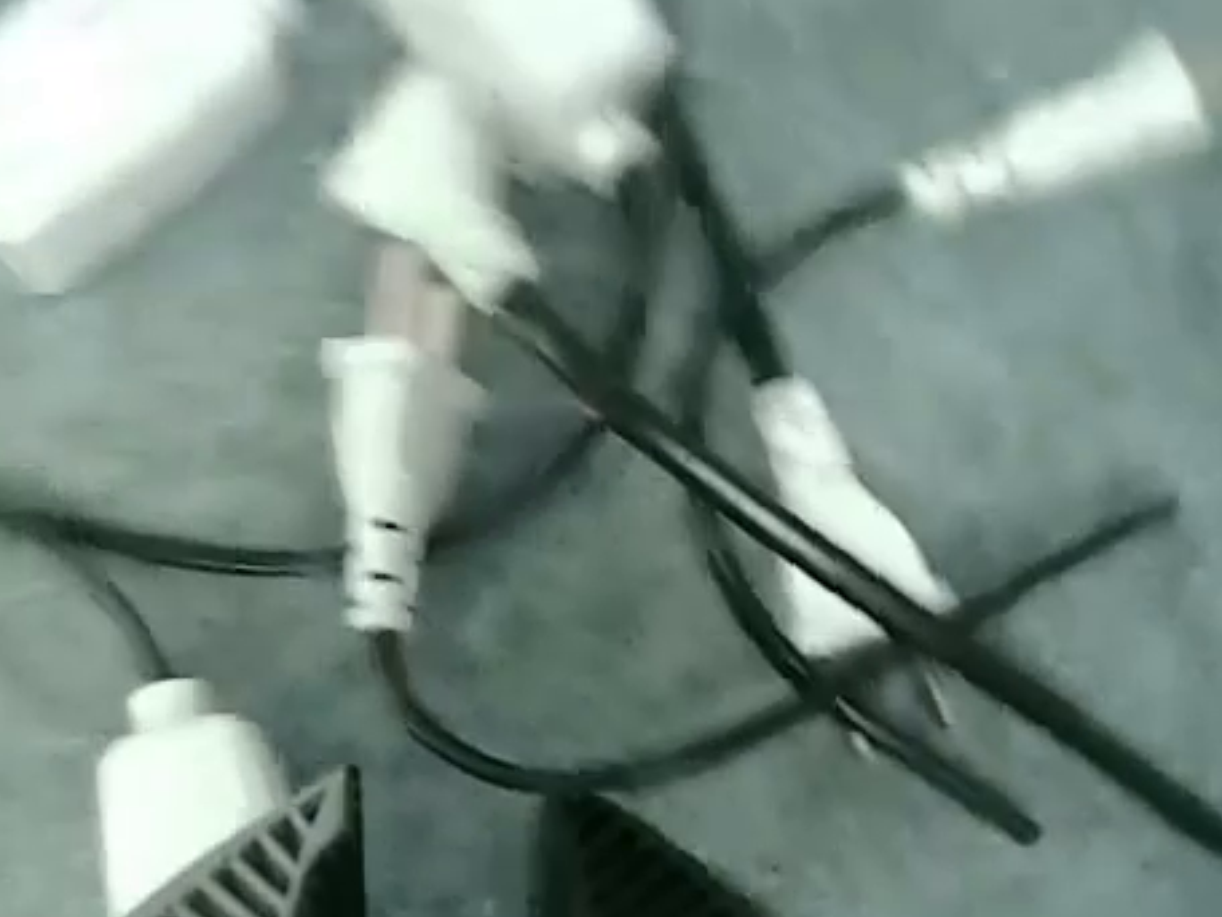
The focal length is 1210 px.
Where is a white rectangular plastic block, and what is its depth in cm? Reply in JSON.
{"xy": [92, 108], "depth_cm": 16.3}
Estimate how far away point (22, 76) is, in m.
0.163
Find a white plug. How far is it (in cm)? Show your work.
Location: (1132, 116)
Edge pixels: (901, 174), (1197, 86)
Size in pixels = sqrt((1197 - 901)**2 + (174 - 86)**2) = 309 px
True size ~ 4.6 cm
Distance from the camera = focal length * true size / size in pixels = 1210 * 4.6 / 309 = 18.0 cm
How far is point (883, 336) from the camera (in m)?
0.182
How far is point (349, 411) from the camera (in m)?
0.173
